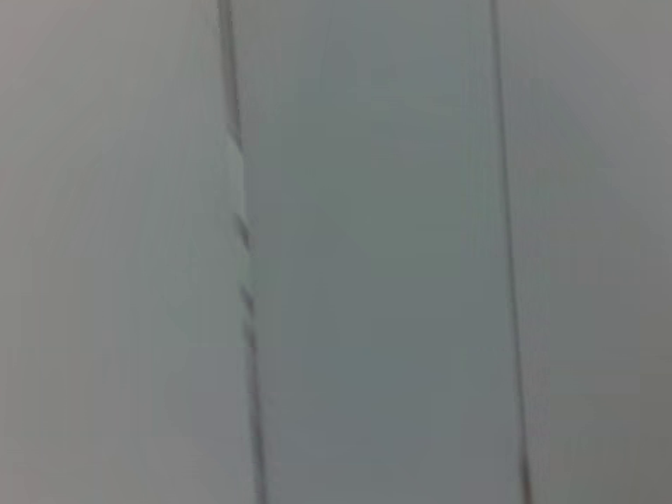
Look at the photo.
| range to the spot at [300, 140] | 80 cm |
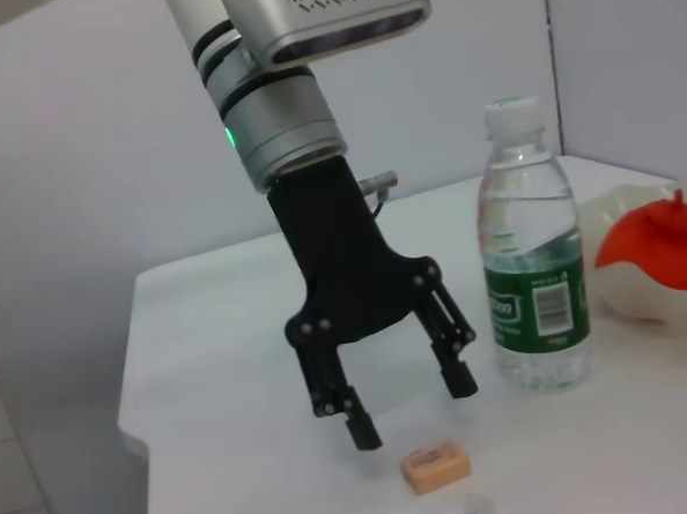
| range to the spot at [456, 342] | 39 cm |
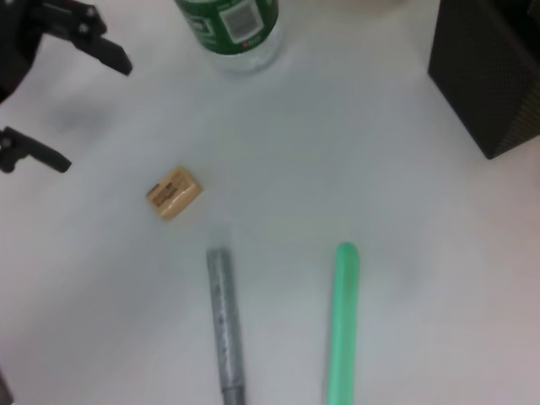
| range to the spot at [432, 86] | 32 cm |
